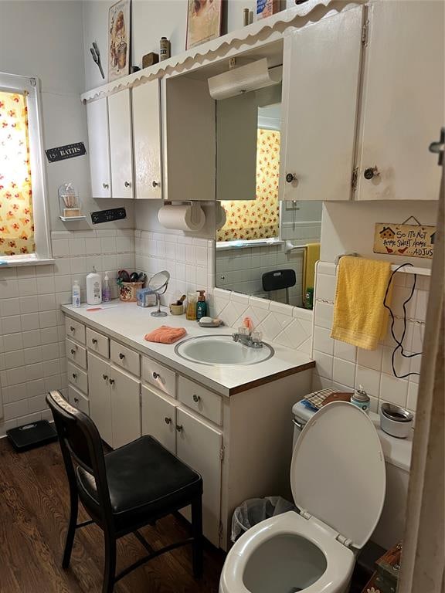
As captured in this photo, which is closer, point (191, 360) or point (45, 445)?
point (191, 360)

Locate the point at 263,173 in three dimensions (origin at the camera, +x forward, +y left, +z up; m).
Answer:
(2.24, -0.21, 0.63)

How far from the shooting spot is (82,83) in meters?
2.92

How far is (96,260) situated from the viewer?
10.2 feet

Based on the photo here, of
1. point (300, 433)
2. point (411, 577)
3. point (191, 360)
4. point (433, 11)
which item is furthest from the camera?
point (191, 360)

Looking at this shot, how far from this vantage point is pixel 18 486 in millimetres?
2426

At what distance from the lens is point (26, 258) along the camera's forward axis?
2.88 m

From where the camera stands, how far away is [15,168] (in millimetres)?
2760

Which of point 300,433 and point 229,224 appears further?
point 229,224

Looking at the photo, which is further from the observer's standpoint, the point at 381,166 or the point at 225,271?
the point at 225,271

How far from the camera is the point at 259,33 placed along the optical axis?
1.72 metres

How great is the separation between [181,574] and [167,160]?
1.96m

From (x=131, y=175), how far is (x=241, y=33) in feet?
3.50

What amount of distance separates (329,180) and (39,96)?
2136mm

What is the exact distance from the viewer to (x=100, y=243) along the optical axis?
3.11 m

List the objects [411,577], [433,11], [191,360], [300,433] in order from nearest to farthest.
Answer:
[411,577]
[433,11]
[300,433]
[191,360]

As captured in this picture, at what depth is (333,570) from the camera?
54.7 inches

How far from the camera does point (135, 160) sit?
2.53 meters

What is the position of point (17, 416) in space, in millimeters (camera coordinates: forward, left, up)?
(2941, 1382, -810)

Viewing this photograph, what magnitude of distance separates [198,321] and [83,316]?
28.8 inches

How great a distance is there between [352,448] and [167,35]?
2.22 meters

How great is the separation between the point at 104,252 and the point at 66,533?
5.90ft

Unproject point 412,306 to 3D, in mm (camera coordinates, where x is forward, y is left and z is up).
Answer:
(1587, -690, -38)
